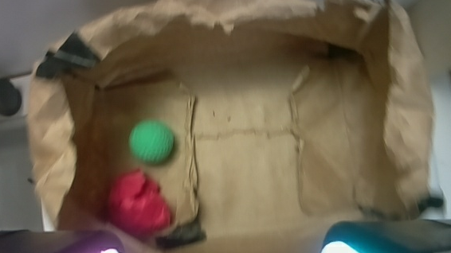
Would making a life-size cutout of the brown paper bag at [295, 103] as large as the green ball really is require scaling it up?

no

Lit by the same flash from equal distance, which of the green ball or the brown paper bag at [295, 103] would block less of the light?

the green ball

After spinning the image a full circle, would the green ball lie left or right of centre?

left

